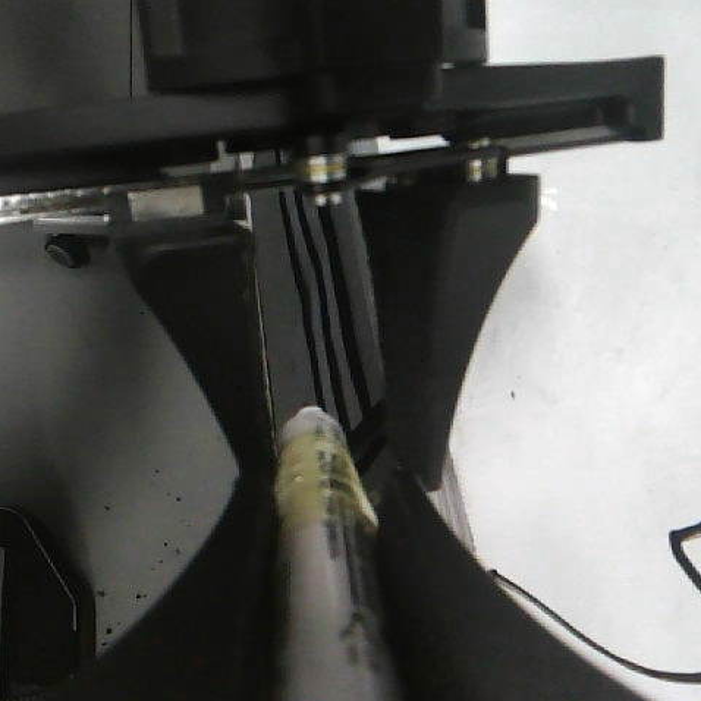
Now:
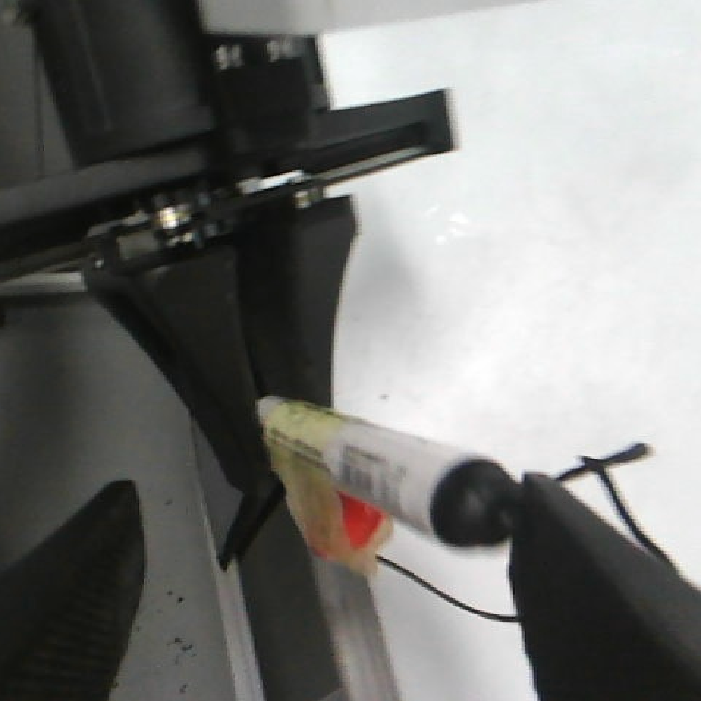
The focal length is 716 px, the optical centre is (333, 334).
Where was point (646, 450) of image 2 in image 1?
out of view
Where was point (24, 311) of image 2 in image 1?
[105, 252]
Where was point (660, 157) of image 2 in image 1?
out of view
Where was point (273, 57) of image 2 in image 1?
moved
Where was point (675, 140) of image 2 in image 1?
out of view
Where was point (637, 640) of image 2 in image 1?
on the gripper
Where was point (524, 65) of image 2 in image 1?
out of view
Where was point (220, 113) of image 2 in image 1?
moved
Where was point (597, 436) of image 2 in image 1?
out of view
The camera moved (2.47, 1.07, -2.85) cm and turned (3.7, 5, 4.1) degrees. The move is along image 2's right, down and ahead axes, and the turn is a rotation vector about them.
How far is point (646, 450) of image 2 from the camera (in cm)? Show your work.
In image 1: out of view, so can't triangulate
Depth ~ 24.5 cm
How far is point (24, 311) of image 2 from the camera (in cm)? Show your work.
In image 1: (105, 252)
Lens distortion: small
Corrected for the turn = (105, 252) rotated by (-3.7, -5, -4.1) degrees = (31, 316)
Parallax in x = 31 - 24 = 7 px, too small to triangulate
Depth ~ 135.6 cm
